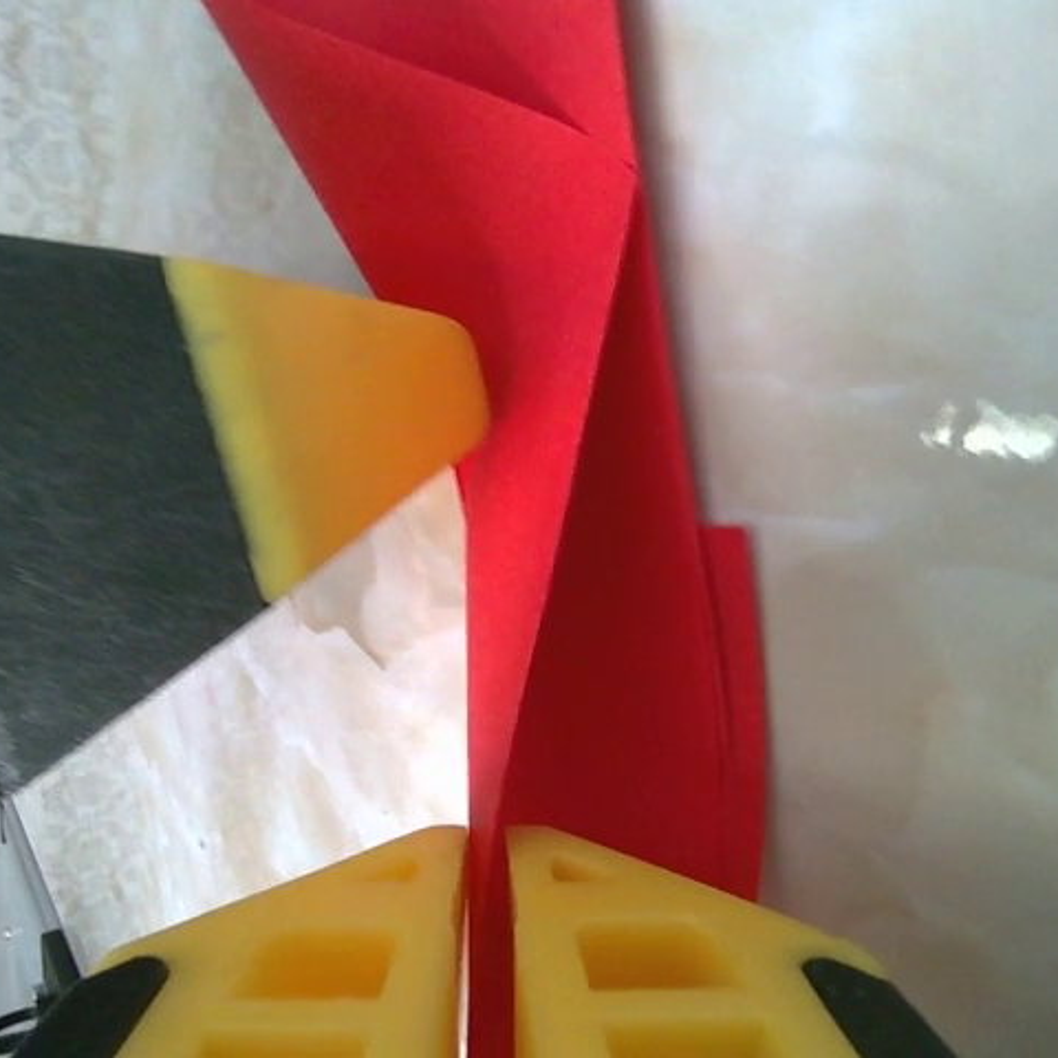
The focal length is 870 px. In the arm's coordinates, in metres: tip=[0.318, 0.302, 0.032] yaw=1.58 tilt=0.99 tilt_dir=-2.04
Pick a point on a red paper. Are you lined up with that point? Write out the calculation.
Red paper: pixel (461, 133)
Where the gripper would land, going straight down: (570, 839)
Gap right in the image ≈ -0.019 m
Gap up in the image ≈ 0.086 m
Image right, in the arm's axes = (cos(yaw), sin(yaw)) = (cos(1.58), sin(1.58)) = (-0.009, 1.000)
Image up, in the arm's axes = (-sin(yaw), cos(yaw)) = (-1.000, -0.009)
Move = gap right × image right + gap up × image up = -0.019 × (-0.009, 1.000) + 0.086 × (-1.000, -0.009) = (-0.086, -0.020) m
New position = tip + move = (0.318, 0.302) + (-0.086, -0.020) = (0.232, 0.282) m
Length of the move = √((-0.086)² + (-0.020)²) = 0.088 m
Lined up (within 0.02 m)? 0.088 ≥ 0.02, so no
